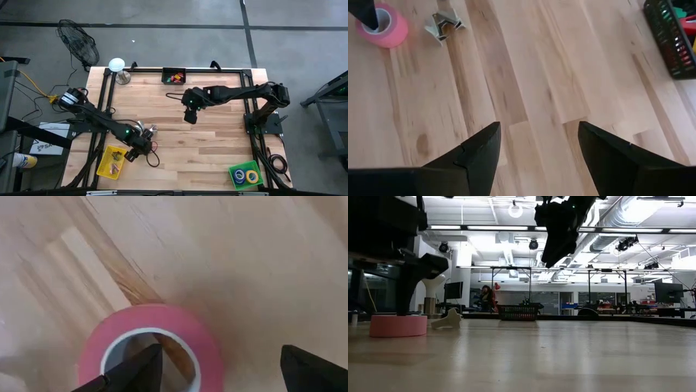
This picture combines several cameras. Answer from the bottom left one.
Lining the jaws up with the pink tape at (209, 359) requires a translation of 0.6 cm to the left and 0.4 cm up.
